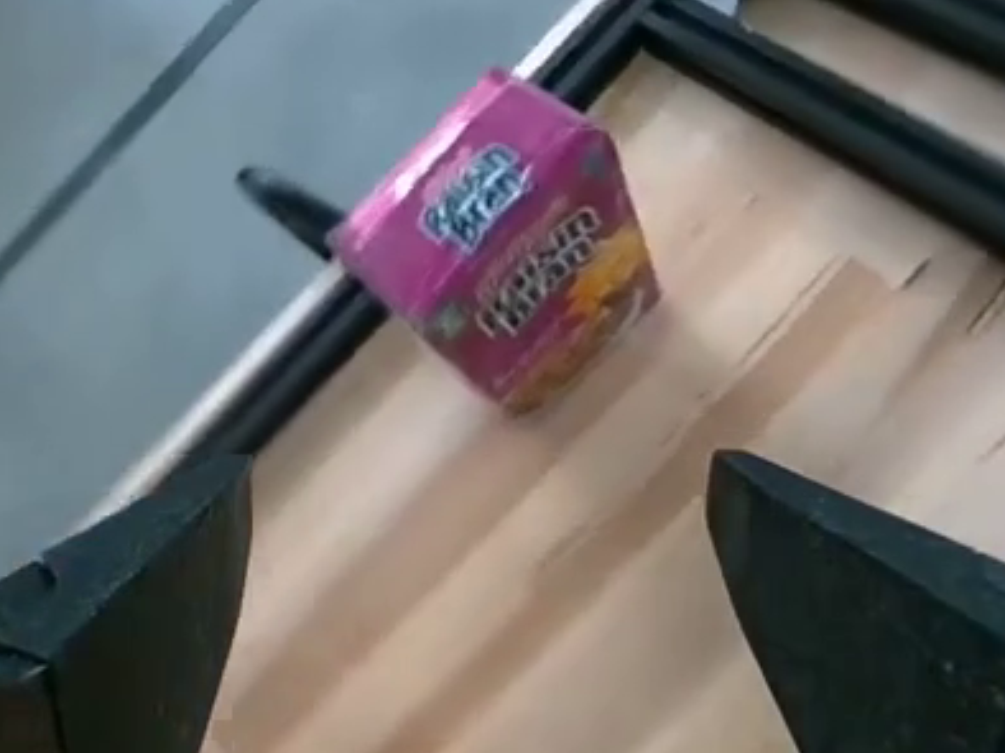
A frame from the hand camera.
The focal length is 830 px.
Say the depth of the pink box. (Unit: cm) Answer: 22.2 centimetres
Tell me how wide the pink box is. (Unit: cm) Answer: 7.4 centimetres
